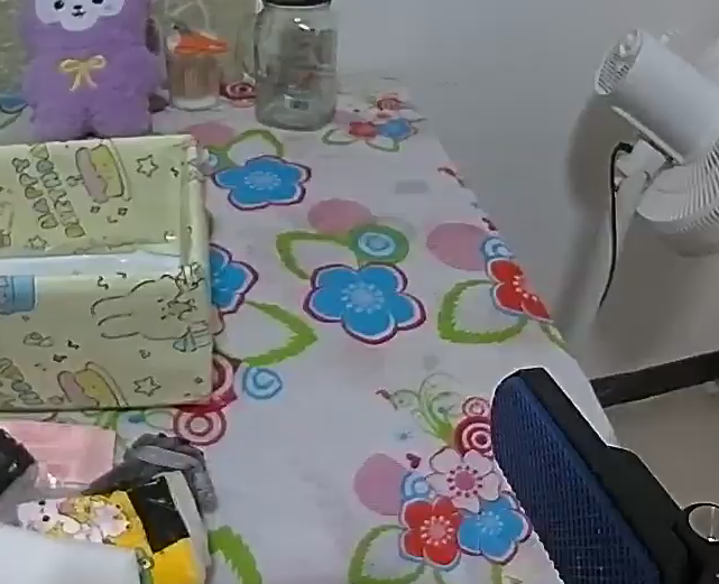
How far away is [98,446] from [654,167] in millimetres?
703

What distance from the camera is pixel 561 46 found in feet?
2.74

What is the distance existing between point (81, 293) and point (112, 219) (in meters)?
0.15

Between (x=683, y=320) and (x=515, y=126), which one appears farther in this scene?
(x=683, y=320)

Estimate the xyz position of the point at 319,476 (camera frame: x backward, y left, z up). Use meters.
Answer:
(-0.353, 0.018, -0.097)

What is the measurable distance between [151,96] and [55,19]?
147 millimetres

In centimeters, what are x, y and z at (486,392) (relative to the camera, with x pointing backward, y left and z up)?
(-40.9, -7.7, -6.1)

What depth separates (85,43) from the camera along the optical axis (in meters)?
0.58

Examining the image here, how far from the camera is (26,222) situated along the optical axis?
1.418 ft

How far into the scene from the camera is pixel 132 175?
433 millimetres

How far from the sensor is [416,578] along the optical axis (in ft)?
1.02

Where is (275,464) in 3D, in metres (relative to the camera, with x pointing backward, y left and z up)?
(-0.357, 0.041, -0.092)

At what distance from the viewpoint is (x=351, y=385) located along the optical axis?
40.6cm

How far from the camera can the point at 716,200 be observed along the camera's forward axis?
0.70 metres

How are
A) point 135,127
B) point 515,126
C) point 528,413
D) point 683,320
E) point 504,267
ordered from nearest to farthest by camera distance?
1. point 528,413
2. point 504,267
3. point 135,127
4. point 515,126
5. point 683,320

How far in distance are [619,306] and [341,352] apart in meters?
0.89

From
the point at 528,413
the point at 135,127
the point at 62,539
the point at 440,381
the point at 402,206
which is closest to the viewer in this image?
the point at 528,413

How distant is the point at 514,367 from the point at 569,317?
772 millimetres

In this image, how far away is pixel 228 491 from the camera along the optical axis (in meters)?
0.34

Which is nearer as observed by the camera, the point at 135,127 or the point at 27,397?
the point at 27,397

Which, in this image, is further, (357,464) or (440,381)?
(440,381)

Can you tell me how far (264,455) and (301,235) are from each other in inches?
8.17

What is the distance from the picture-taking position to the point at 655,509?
82 mm
